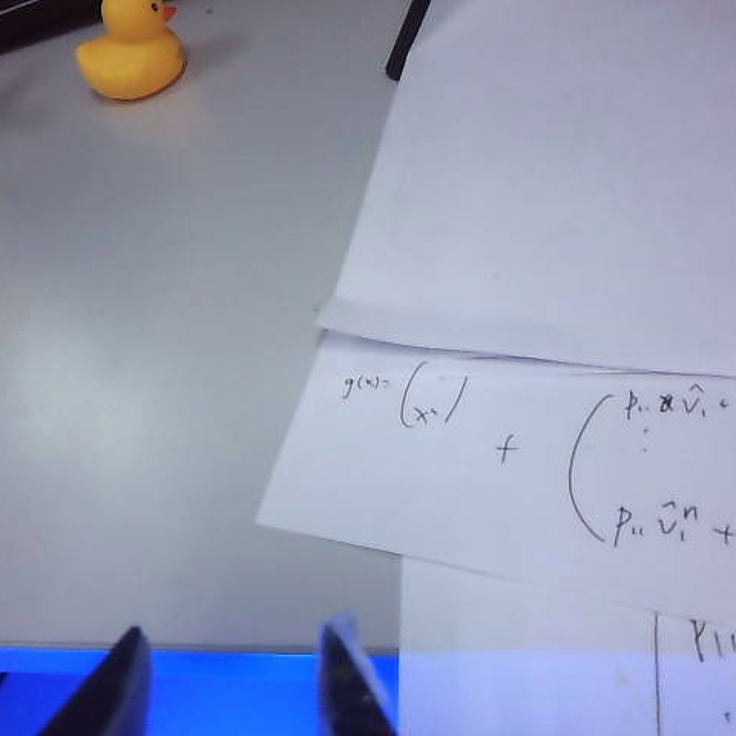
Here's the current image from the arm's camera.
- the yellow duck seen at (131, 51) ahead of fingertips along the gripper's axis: 11.2 in.
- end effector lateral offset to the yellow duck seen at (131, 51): Left: 2.9 in.
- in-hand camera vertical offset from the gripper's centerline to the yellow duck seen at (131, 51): Up: 1.5 in.
